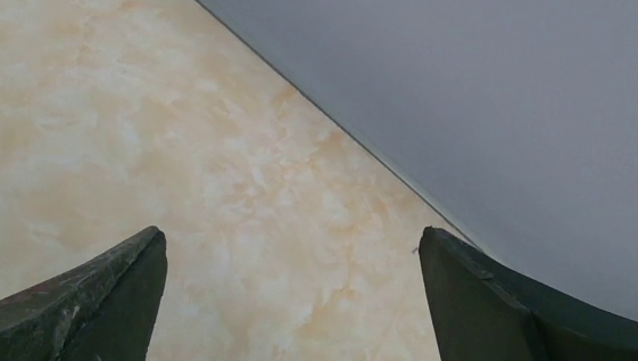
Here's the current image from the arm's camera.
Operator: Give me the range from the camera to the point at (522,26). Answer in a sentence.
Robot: The estimated depth of the point at (522,26) from the camera is 36.4 centimeters.
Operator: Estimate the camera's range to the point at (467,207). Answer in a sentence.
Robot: The estimated depth of the point at (467,207) from the camera is 45.2 centimeters.
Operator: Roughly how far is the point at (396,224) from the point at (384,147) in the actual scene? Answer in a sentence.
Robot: Taking depth into account, the point at (396,224) and the point at (384,147) are 11.7 centimeters apart.
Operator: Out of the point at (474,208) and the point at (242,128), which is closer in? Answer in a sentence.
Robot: From the camera's viewpoint, the closer of the point at (474,208) and the point at (242,128) is the point at (242,128).
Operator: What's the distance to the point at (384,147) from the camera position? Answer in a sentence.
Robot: In camera coordinates, the point at (384,147) has a depth of 45.9 centimeters.
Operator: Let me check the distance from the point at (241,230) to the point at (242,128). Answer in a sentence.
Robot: The point at (241,230) and the point at (242,128) sit about 8.2 centimeters from each other.
